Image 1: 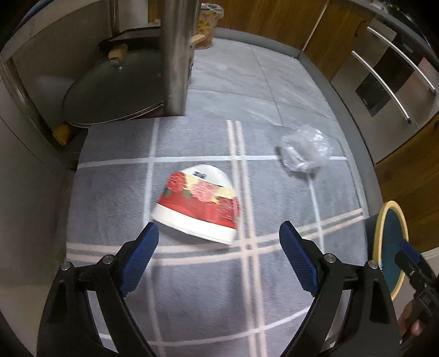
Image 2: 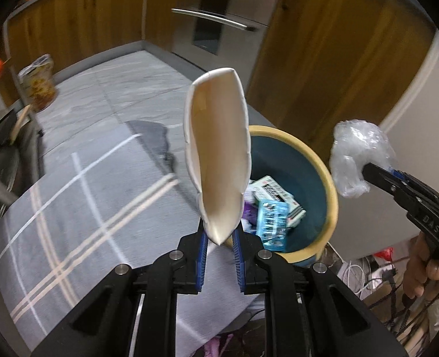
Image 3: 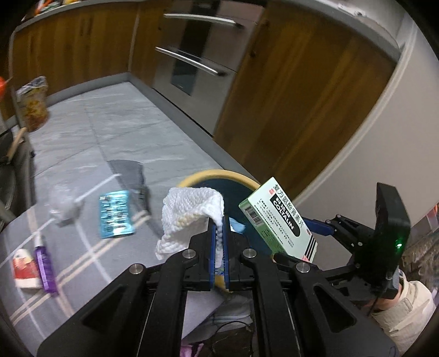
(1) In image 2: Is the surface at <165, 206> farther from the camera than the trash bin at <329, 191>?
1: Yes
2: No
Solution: 2: No
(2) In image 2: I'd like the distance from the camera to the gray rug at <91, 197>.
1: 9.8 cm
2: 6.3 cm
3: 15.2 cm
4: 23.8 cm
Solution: 4: 23.8 cm
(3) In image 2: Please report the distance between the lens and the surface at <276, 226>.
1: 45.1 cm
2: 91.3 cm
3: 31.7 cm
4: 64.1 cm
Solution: 3: 31.7 cm
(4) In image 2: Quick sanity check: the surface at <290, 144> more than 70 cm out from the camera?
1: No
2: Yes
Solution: 1: No
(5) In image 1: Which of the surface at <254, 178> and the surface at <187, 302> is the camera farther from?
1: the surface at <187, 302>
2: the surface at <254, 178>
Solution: 2: the surface at <254, 178>
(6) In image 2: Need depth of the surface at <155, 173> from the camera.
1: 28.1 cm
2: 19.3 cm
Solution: 1: 28.1 cm
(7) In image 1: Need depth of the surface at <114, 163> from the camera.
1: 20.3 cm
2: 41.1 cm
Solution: 1: 20.3 cm
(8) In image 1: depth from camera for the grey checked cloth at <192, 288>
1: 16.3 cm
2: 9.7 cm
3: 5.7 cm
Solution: 1: 16.3 cm
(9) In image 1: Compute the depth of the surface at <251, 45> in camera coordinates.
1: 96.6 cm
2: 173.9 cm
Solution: 1: 96.6 cm
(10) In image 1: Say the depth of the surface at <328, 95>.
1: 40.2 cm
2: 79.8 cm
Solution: 2: 79.8 cm
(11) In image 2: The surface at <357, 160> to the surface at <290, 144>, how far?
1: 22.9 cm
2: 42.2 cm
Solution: 1: 22.9 cm
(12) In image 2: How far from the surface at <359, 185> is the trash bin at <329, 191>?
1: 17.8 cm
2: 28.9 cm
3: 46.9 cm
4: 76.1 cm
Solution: 1: 17.8 cm
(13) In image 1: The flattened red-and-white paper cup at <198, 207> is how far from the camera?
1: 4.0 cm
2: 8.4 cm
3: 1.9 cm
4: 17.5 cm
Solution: 4: 17.5 cm
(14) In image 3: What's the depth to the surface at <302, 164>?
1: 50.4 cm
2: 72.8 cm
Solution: 1: 50.4 cm
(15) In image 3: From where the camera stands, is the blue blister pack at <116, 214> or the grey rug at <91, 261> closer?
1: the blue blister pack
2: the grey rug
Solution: 2: the grey rug
